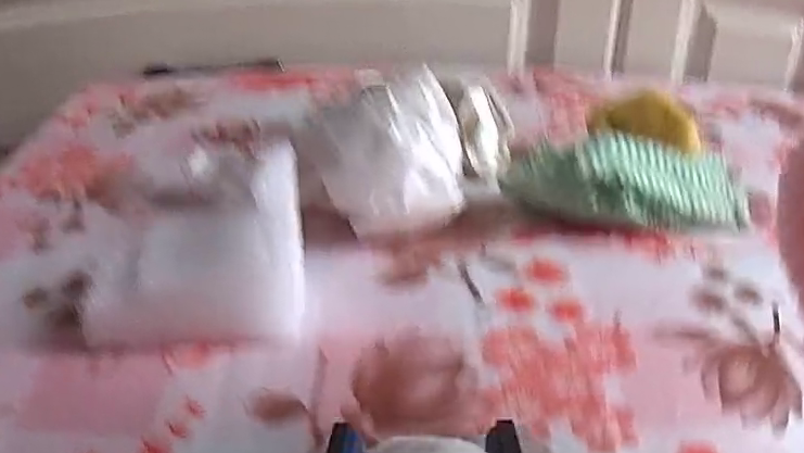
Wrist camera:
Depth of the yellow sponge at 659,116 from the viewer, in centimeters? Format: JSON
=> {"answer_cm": 35.4}
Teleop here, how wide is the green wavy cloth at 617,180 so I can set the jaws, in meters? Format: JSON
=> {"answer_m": 0.046}
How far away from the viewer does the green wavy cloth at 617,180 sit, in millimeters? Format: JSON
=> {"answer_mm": 310}
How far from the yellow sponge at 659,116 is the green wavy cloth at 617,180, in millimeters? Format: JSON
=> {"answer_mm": 74}
